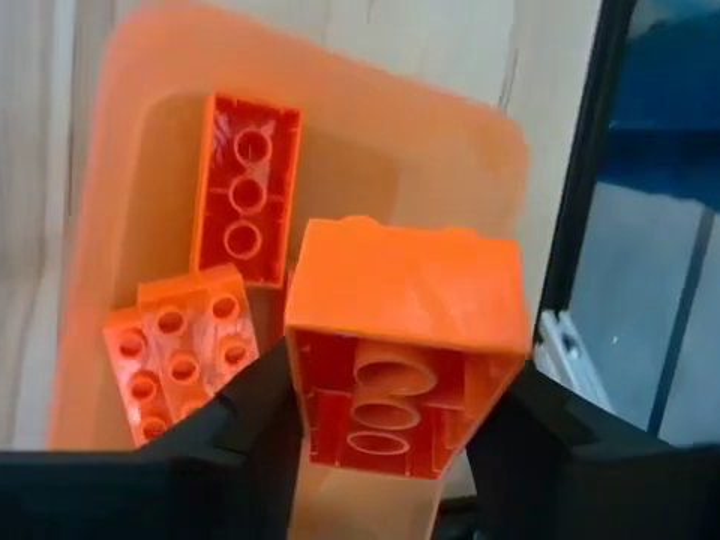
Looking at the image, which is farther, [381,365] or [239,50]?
[239,50]

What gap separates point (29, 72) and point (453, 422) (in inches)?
6.84

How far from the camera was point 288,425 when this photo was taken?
78mm

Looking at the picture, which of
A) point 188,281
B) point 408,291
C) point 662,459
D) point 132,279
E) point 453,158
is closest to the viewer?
point 662,459

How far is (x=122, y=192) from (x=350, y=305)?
0.475ft

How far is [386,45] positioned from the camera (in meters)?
0.209

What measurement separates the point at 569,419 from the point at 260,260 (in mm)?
124

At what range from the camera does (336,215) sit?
0.214 meters

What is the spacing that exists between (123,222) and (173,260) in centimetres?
2.3

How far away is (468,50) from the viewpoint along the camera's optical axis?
22.6cm

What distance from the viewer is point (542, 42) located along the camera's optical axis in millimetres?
242

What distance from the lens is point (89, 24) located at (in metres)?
0.162

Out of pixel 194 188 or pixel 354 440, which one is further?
pixel 194 188

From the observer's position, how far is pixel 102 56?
0.166m

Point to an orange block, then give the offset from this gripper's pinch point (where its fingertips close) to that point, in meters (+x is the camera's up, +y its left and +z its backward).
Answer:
(408, 300), offset (0.016, -0.002, 0.043)

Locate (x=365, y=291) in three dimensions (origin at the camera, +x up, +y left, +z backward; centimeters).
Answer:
(-0.3, -0.1, -6.7)

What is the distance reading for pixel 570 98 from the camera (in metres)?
0.256

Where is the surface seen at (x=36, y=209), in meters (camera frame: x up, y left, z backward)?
(0.022, 0.115, -0.166)
